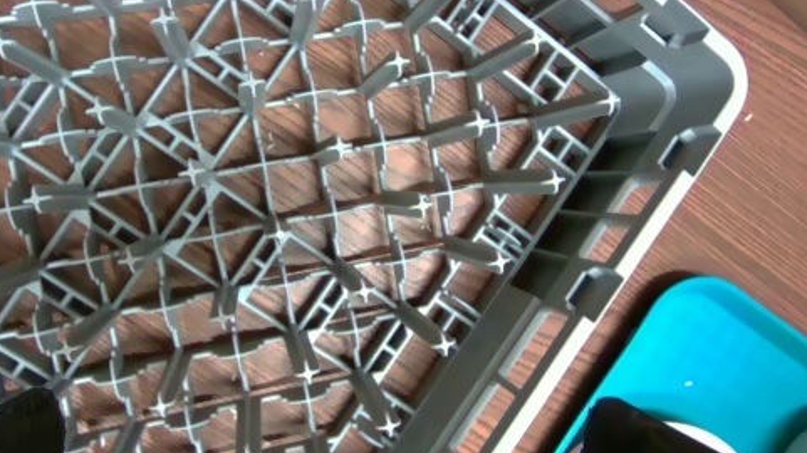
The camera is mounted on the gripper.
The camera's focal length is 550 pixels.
In the pointing direction, the distance still to close between the jaws and the teal tray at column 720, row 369 is 0.255 meters.
